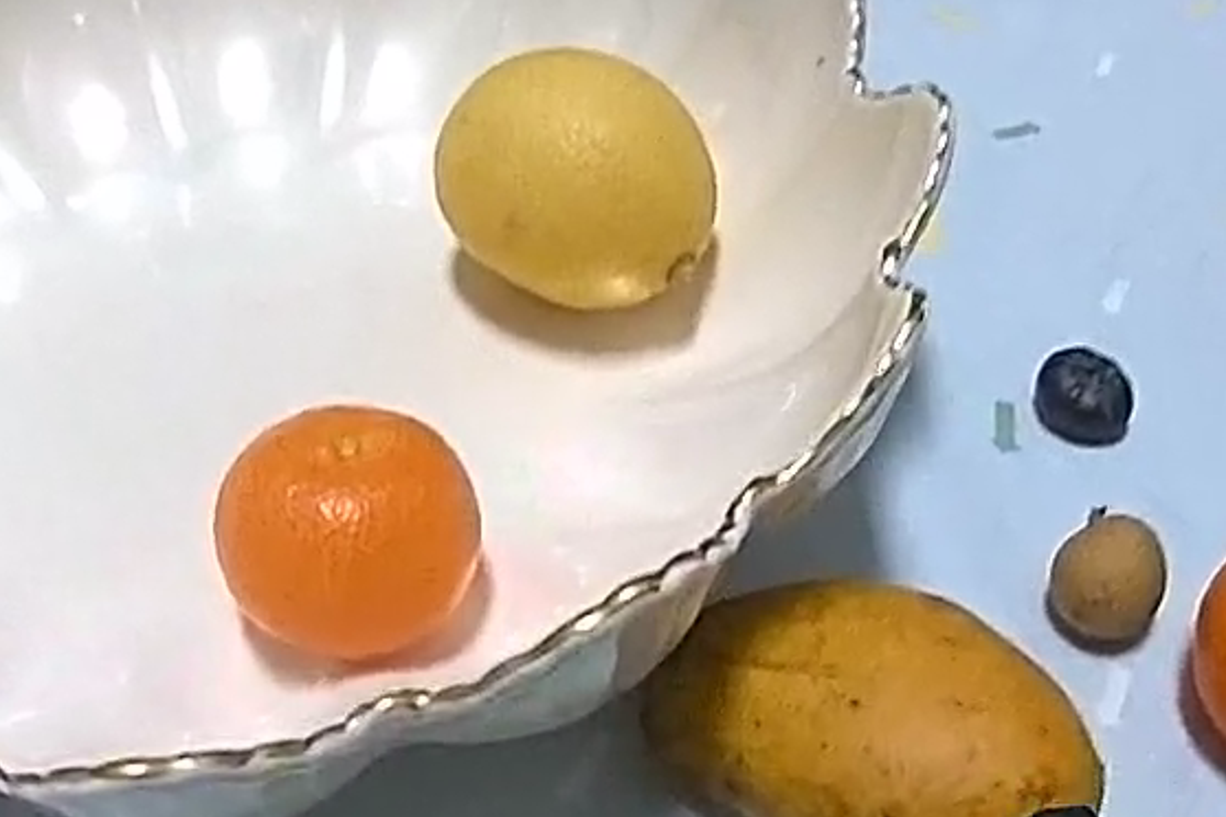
If the lemon's image x-coordinate (increasing rightward) were mistakenly reported using the orange seen at [346, 532]'s, would the value be too small or too large?
Too small.
To crop this photo so the lemon is cut out but the orange seen at [346, 532] stays in, which side should be trimmed: left or right?
Right.
